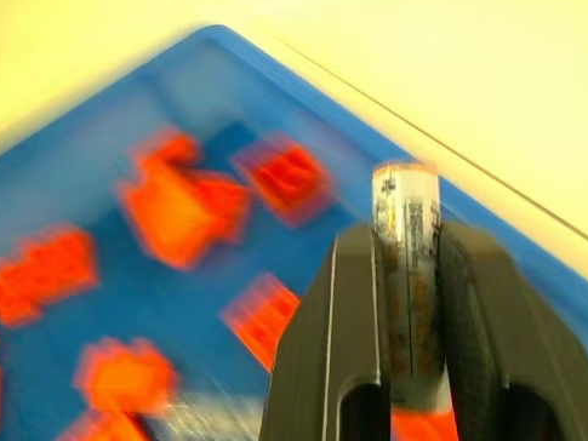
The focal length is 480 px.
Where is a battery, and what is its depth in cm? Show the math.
Pixel: (406, 189)
Edge pixels: (404, 164), (415, 409)
Size in pixels = √((415 - 404)² + (409 - 164)²) = 245 px
Physical size ≈ 4.5 cm
Depth = focal length · physical size / size in pixels = 480 · 4.5 / 245 = 8.8 cm
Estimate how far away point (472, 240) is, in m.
0.080
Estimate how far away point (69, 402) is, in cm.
20.5
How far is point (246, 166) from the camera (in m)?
0.261
